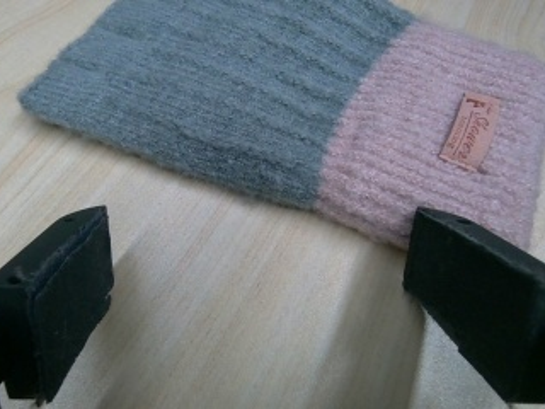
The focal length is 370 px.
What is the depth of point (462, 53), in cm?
12.9
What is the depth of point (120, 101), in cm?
12.5
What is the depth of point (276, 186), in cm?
11.2
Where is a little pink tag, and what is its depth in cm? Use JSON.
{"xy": [465, 149], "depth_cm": 11.1}
